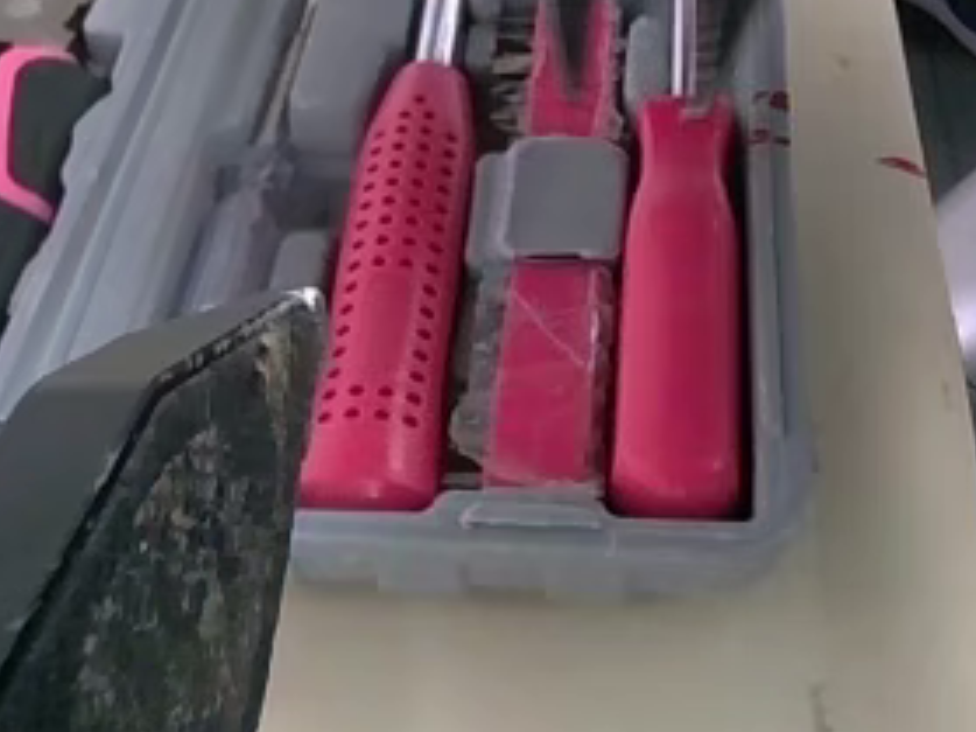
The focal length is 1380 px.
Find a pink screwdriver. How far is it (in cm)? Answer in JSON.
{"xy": [383, 401], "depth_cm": 21.7}
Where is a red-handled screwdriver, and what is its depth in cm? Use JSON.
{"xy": [676, 446], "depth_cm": 21.8}
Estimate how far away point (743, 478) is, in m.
0.22
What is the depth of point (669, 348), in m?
0.23
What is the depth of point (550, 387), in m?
0.22
